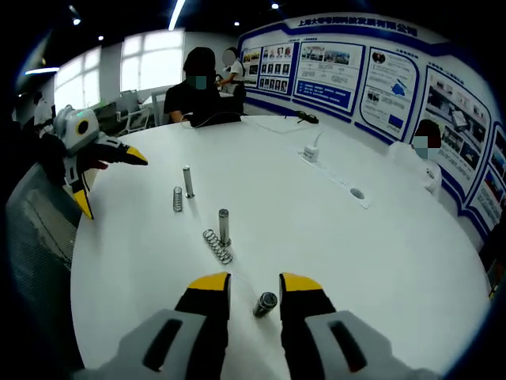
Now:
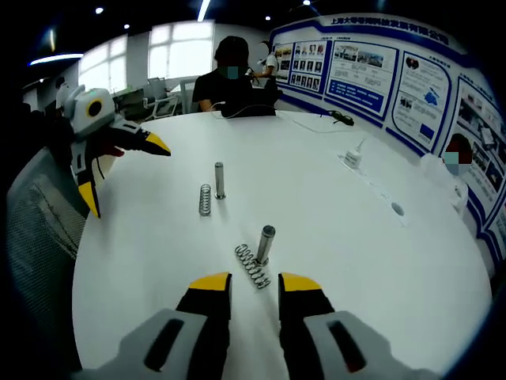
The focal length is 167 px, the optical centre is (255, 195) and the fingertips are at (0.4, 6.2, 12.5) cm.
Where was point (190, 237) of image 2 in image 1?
[167, 230]
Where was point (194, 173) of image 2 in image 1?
[168, 178]
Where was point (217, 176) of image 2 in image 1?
[186, 179]
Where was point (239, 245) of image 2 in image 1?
[206, 230]
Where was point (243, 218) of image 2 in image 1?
[211, 212]
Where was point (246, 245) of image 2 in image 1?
[211, 230]
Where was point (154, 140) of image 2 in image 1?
[133, 152]
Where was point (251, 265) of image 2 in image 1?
[216, 246]
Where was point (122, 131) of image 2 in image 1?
[106, 146]
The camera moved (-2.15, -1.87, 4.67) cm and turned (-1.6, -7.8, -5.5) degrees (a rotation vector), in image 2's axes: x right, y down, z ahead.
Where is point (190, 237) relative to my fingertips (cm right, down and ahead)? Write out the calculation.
Same point in image 1: (167, 230)
Lens distortion: large, but it mostly cancels out here
Without the rotation = (167, 230) rotated by (1.6, 7.8, 5.5) degrees = (192, 216)
Shift in y = 216 - 237 = -21 px
Pixels from centre = 216 - 195 = 21 px
Depth = (focal length * move down - pixels from centre * move ahead) / shift = (167 * (-1.87) - 21 * 4.67) / (-21) = (-312.29 - 98.07) / (-21) = -410.36 / (-21) = 19.5 cm
Right of the camera ~ -8.3 cm
Down from the camera ~ 5.3 cm
Offset = (right, down, depth) - fingertips = (-8.3, 5.3, 19.5) - (0.4, 6.2, 12.5) = (-8.7, -0.9, 7.0) cm
Between the fingers? no
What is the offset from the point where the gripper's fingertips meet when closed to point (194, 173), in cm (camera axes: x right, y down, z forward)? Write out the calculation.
Same point in image 1: (168, 178)
Lens distortion: small
Without the rotation = (168, 178) rotated by (1.6, 7.8, 5.5) degrees = (197, 168)
Shift in y = 168 - 173 = -5 px, too small to triangulate
Depth ~ 28.6 cm
Right of the camera ~ -11.1 cm
Down from the camera ~ -3.9 cm
Offset = (right, down, depth) - fingertips = (-11.1, -3.9, 28.6) - (0.4, 6.2, 12.5) = (-11.5, -10.1, 16.1) cm
Between the fingers? no
